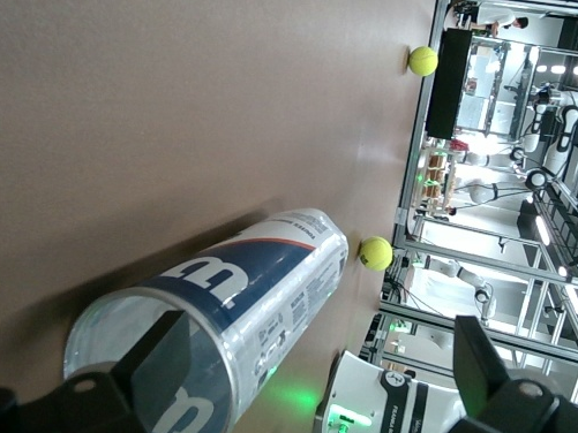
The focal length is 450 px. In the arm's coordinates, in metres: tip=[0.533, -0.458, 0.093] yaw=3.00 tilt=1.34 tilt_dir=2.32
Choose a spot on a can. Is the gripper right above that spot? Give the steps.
Can: pixel (238, 293)
Where the gripper would land: (165, 295)
Gap right in the image: about 0.018 m
Gap up in the image: about -0.017 m
Image right, in the arm's axes = (cos(yaw), sin(yaw)) = (cos(3.00), sin(3.00)) = (-0.990, 0.141)
Image up, in the arm's axes = (-sin(yaw), cos(yaw)) = (-0.141, -0.990)
Move = gap right * image right + gap up * image up = 0.018 * (-0.990, 0.141) + (-0.017) * (-0.141, -0.990) = (-0.015, 0.019) m
Target = tip + move = (0.533, -0.458) + (-0.015, 0.019) = (0.518, -0.439) m
Length of the move = sqrt((-0.015)^2 + 0.019^2) = 0.024 m
Lined up (within 0.02 m)? 0.024 >= 0.02, so no
